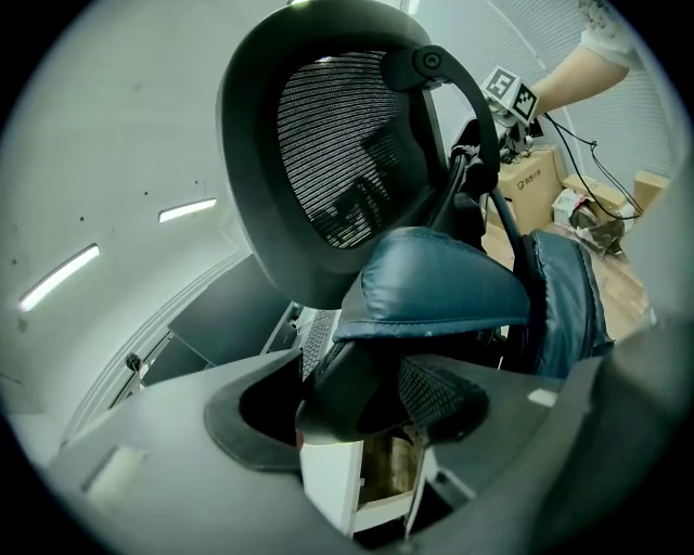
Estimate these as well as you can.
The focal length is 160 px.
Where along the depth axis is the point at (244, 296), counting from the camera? Approximately 58.4 cm.
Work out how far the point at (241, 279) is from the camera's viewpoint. Approximately 61.1 cm.
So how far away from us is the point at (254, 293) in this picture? Approximately 62.2 cm.
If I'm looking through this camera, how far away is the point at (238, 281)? Approximately 59.6 cm.
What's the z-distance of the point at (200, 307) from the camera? Approximately 43.2 cm.
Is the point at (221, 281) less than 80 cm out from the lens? Yep.
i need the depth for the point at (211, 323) Approximately 43.5 cm.
